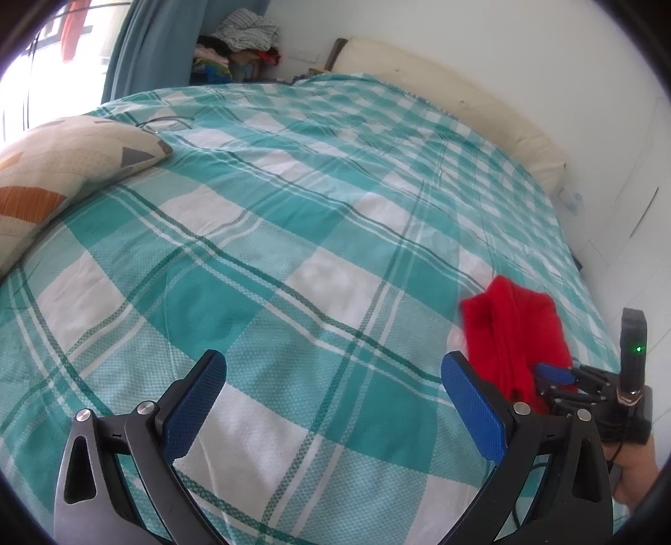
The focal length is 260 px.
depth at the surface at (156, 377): 13 centimetres
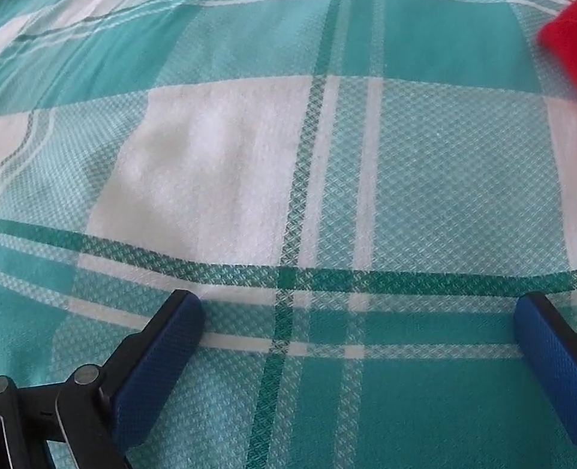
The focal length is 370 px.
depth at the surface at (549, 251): 9 centimetres
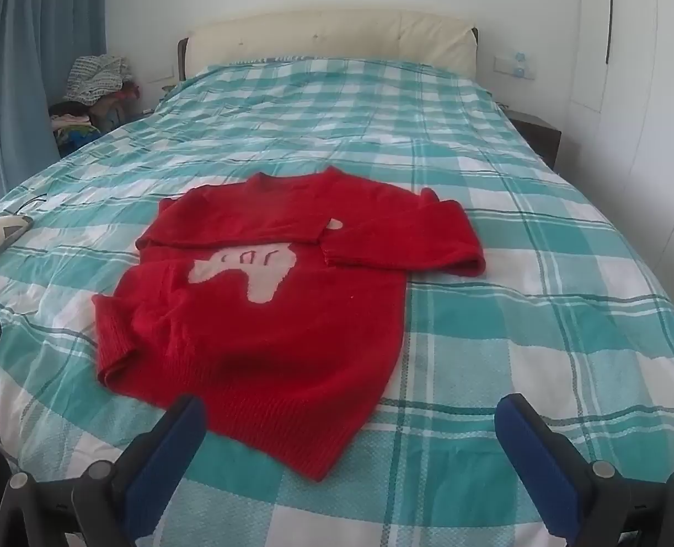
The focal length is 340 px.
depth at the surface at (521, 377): 26 centimetres
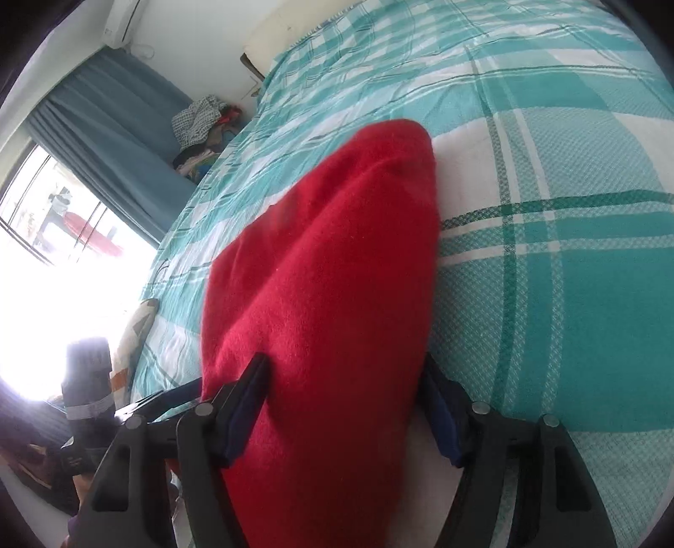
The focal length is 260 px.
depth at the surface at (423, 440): 8 centimetres
